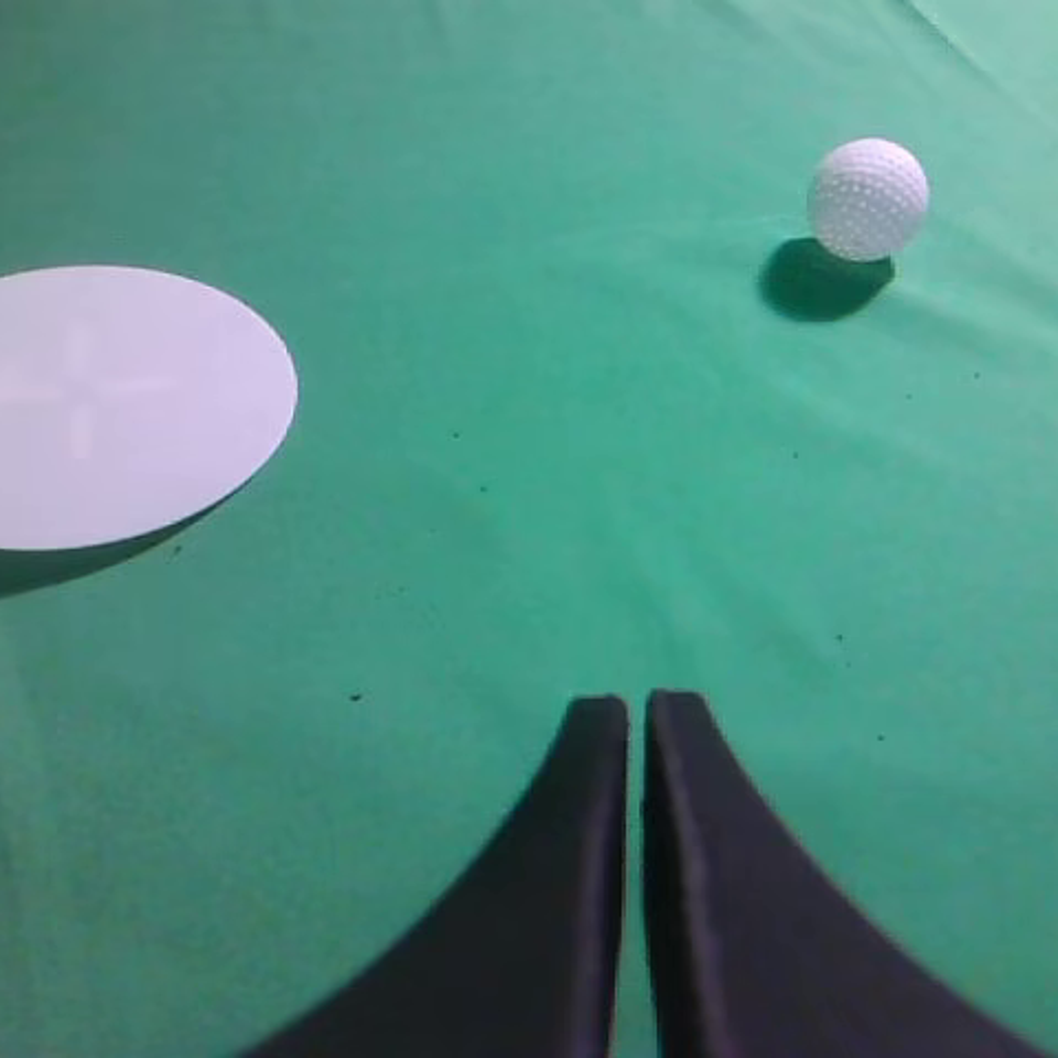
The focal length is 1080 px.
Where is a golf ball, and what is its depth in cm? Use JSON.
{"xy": [869, 199], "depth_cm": 34.8}
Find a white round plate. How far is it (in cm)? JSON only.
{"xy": [100, 402], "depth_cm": 31.3}
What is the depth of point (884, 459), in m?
0.310
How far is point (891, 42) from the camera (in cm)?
49.5
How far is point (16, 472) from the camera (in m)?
0.292
